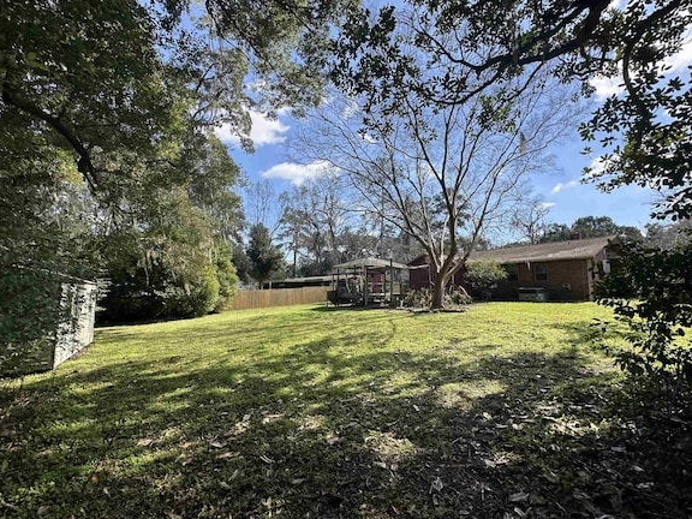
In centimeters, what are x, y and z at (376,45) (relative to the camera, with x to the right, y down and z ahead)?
(36, -250, 408)

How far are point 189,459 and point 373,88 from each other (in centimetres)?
439

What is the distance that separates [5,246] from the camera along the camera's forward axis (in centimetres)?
277

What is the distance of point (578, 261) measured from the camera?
16862 millimetres

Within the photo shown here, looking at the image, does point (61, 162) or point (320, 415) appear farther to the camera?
point (61, 162)

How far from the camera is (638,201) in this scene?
8.94ft

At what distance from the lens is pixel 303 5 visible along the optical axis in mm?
5840

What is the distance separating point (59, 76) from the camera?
3.09 meters

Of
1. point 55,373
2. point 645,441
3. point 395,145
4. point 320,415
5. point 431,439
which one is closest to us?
point 645,441

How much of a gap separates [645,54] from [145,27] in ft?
19.3

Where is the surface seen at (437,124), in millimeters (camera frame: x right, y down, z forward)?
(3140, -4603, 11862)

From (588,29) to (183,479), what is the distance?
16.0 feet

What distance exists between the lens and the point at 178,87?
6317mm

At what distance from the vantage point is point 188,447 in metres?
2.81

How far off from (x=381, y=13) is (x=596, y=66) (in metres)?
2.51

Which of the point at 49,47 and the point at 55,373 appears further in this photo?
the point at 55,373

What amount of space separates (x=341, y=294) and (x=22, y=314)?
1519cm

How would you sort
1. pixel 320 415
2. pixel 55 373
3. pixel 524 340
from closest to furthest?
pixel 320 415
pixel 55 373
pixel 524 340

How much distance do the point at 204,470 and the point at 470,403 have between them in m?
2.54

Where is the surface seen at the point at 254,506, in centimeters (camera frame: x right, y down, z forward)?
(-55, 147, 206)

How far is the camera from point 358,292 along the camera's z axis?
56.2ft

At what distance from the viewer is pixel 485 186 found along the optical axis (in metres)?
13.2

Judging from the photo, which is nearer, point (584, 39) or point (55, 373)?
point (584, 39)
